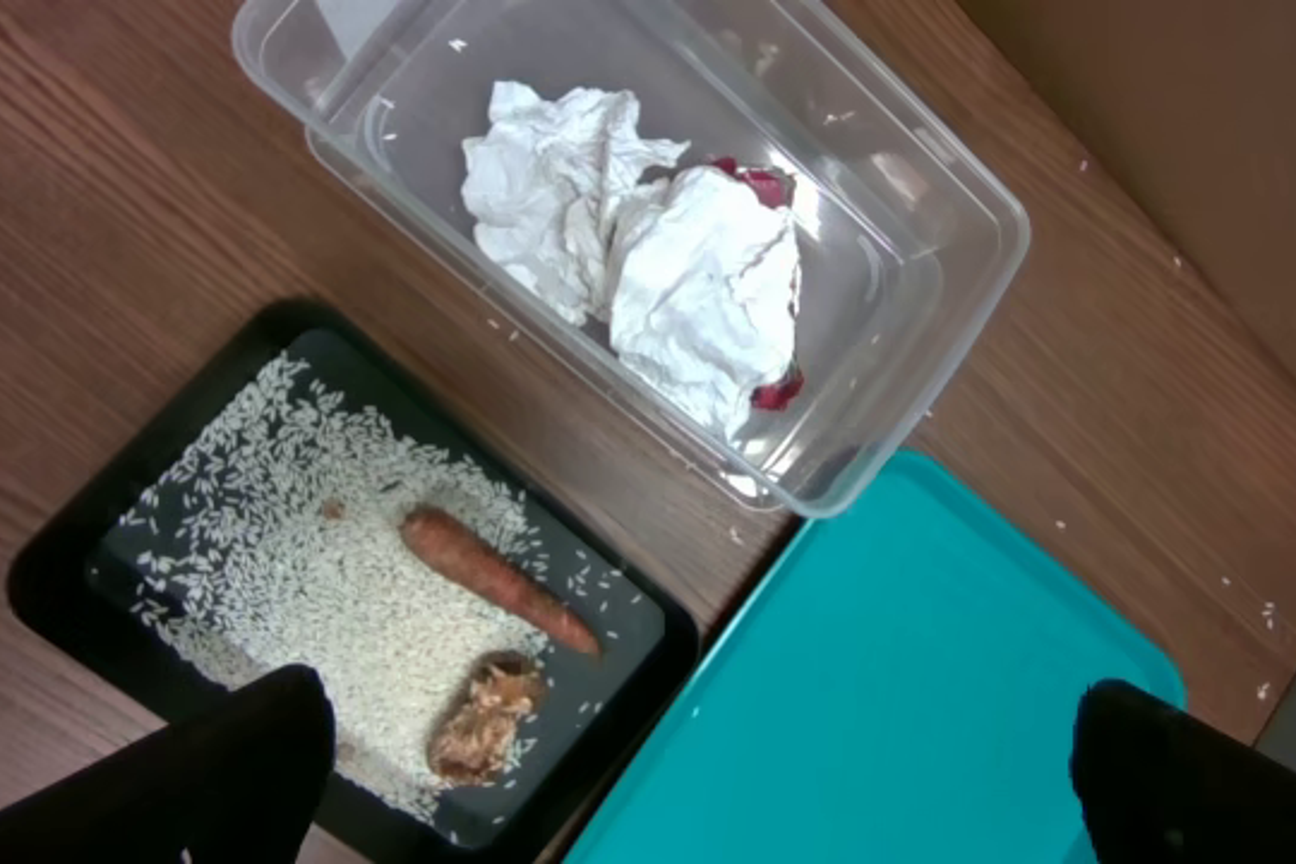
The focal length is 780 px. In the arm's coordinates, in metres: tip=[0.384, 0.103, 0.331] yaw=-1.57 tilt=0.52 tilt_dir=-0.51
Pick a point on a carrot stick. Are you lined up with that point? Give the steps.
Carrot stick: at (445, 543)
Where the gripper would land: (533, 492)
Error right in the picture ≈ -0.044 m
Error up in the picture ≈ -0.023 m
Picture right, in the arm's axes = (cos(yaw), sin(yaw)) = (cos(-1.57), sin(-1.57)) = (0.001, -1.000)
Picture up, in the arm's axes = (-sin(yaw), cos(yaw)) = (1.000, 0.001)
Move = error right * picture right + error up * picture up = -0.044 * (0.001, -1.000) + (-0.023) * (1.000, 0.001) = (-0.023, 0.044) m
New position = tip + move = (0.384, 0.103) + (-0.023, 0.044) = (0.361, 0.147) m
Distance to move = sqrt((-0.023)^2 + 0.044^2) = 0.050 m
Lined up (within 0.02 m)? 0.050 >= 0.02, so no
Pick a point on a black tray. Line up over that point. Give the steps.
Black tray: at (75, 574)
Where the gripper would land: (533, 492)
Error right in the picture ≈ -0.211 m
Error up in the picture ≈ -0.037 m
Picture right, in the arm's axes = (cos(yaw), sin(yaw)) = (cos(-1.57), sin(-1.57)) = (0.001, -1.000)
Picture up, in the arm's axes = (-sin(yaw), cos(yaw)) = (1.000, 0.001)
Move = error right * picture right + error up * picture up = -0.211 * (0.001, -1.000) + (-0.037) * (1.000, 0.001) = (-0.037, 0.211) m
New position = tip + move = (0.384, 0.103) + (-0.037, 0.211) = (0.347, 0.314) m
Distance to move = sqrt((-0.037)^2 + 0.211^2) = 0.214 m
Lined up already (within 0.02 m)? 0.214 >= 0.02, so no
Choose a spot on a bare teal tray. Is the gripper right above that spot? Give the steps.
Bare teal tray: at (860, 742)
Where the gripper would land: (533, 492)
Error right in the picture ≈ 0.193 m
Error up in the picture ≈ -0.153 m
Picture right, in the arm's axes = (cos(yaw), sin(yaw)) = (cos(-1.57), sin(-1.57)) = (0.001, -1.000)
Picture up, in the arm's axes = (-sin(yaw), cos(yaw)) = (1.000, 0.001)
Move = error right * picture right + error up * picture up = 0.193 * (0.001, -1.000) + (-0.153) * (1.000, 0.001) = (-0.153, -0.193) m
New position = tip + move = (0.384, 0.103) + (-0.153, -0.193) = (0.231, -0.090) m
Distance to move = sqrt((-0.153)^2 + (-0.193)^2) = 0.246 m
Lined up (within 0.02 m)? 0.246 >= 0.02, so no
